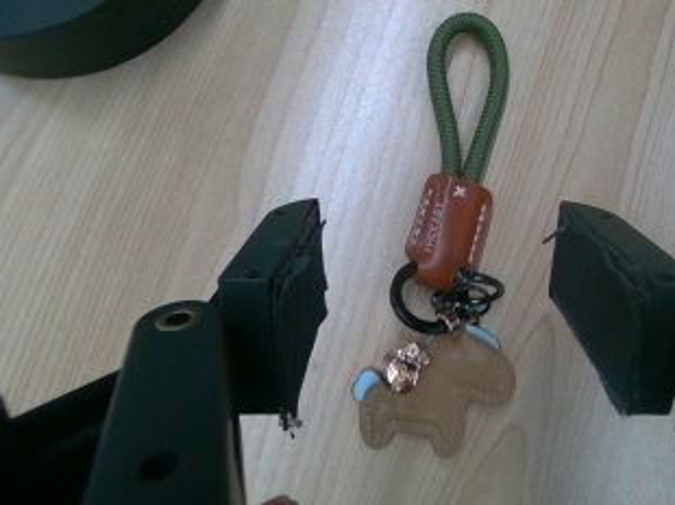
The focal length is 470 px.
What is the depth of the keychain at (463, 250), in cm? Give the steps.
Real span ≈ 14.0 cm
Edges: (423, 433), (506, 62)
Span in the image = sqrt((506 - 423)^2 + (433 - 62)^2) = 380 px
Depth = focal length * real span / span in the image = 470 * 14.0 / 380 = 17.3 cm
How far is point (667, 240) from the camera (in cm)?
17.5
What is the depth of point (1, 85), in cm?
19.0
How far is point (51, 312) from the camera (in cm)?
17.9
